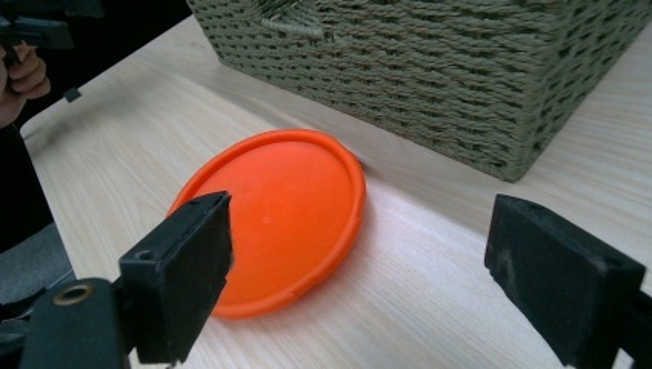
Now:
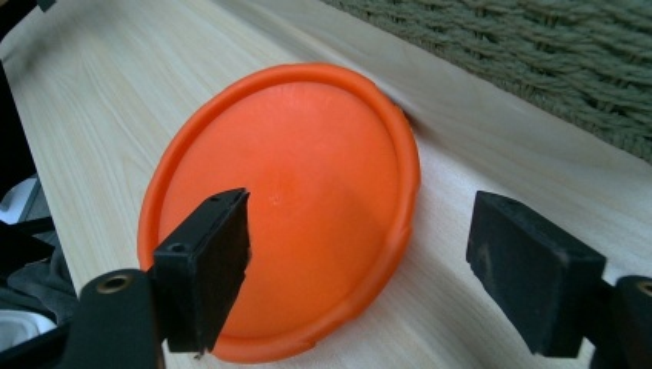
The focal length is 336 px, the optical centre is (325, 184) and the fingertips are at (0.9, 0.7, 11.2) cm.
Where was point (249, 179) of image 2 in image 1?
[246, 207]
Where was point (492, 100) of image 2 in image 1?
[412, 150]
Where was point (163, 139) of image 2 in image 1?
[175, 187]
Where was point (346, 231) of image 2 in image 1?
[317, 233]
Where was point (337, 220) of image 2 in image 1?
[311, 228]
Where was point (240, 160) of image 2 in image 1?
[239, 195]
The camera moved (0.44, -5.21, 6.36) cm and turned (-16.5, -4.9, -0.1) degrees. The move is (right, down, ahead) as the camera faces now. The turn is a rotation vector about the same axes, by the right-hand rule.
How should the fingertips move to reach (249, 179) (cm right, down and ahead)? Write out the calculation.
Match in image 1: (246, 207)
Lens distortion: small
With the camera's turn undone = (246, 207) rotated by (16.5, 4.9, 0.1) degrees = (275, 109)
Disparity in y = 109 - 179 = -70 px
Pixels from centre = 109 - 184 = -75 px
Depth = (focal length * move down - pixels from centre * move ahead) / disparity = (336 * (-5.21) - (-75) * 6.36) / (-70) = (-1750.56 - (-477)) / (-70) = -1273.56 / (-70) = 18.2 cm
Right of the camera = (x - centre x) * depth / focal length = (249 - 325) * 18.2 / 336 = -4.1 cm
Down from the camera = (y - centre y) * depth / focal length = (179 - 184) * 18.2 / 336 = -0.3 cm
Offset = (right, down, depth) - fingertips = (-4.1, -0.3, 18.2) - (0.9, 0.7, 11.2) = (-5.0, -1.0, 7.0) cm
Between the fingers? no
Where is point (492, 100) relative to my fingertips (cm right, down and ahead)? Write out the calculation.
Match in image 1: (412, 150)
Lens distortion: small
With the camera's turn undone = (412, 150) rotated by (16.5, 4.9, 0.1) degrees = (452, 44)
Disparity in y = 44 - 100 = -56 px
Pixels from centre = 44 - 184 = -140 px
Depth = (focal length * move down - pixels from centre * move ahead) / disparity = (336 * (-5.21) - (-140) * 6.36) / (-56) = (-1750.56 - (-890.4)) / (-56) = -860.16 / (-56) = 15.4 cm
Right of the camera = (x - centre x) * depth / focal length = (492 - 325) * 15.4 / 336 = 7.7 cm
Down from the camera = (y - centre y) * depth / focal length = (100 - 184) * 15.4 / 336 = -3.9 cm
Offset = (right, down, depth) - fingertips = (7.7, -3.9, 15.4) - (0.9, 0.7, 11.2) = (6.8, -4.6, 4.2) cm
Between the fingers? no
